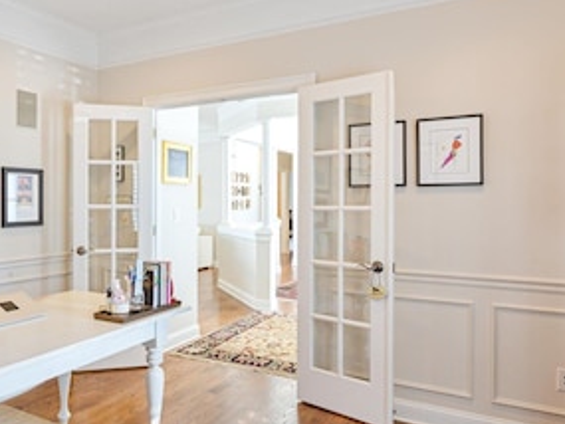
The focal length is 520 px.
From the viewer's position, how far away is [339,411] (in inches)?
126

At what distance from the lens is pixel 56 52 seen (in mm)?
3685

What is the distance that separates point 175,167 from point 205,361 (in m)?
1.67

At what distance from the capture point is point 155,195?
12.9ft

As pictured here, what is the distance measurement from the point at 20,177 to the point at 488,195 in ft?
9.72

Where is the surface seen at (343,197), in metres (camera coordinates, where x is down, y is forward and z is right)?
(-0.09, 3.24, 0.33)

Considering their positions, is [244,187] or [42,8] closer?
[42,8]

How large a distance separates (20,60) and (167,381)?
252 centimetres

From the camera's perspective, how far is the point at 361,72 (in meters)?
3.28

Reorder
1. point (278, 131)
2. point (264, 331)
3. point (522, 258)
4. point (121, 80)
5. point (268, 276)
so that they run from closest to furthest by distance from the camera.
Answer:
point (522, 258), point (121, 80), point (264, 331), point (268, 276), point (278, 131)

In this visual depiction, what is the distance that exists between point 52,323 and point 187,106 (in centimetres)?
216

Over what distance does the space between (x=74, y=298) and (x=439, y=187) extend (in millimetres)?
2122

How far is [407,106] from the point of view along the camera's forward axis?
319 cm

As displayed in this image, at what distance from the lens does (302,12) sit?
3.40 m

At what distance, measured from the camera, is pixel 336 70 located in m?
3.35

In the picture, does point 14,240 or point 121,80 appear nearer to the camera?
point 14,240

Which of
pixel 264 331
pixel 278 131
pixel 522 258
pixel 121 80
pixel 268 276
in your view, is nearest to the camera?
pixel 522 258

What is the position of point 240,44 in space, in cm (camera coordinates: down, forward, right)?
(-117, 362, -32)

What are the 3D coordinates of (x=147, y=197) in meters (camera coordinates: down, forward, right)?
(-0.12, 3.88, -1.07)

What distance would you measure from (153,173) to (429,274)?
6.78 ft

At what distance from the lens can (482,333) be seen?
3.06 meters

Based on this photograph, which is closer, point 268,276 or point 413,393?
point 413,393

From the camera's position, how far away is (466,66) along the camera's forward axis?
10.1 feet
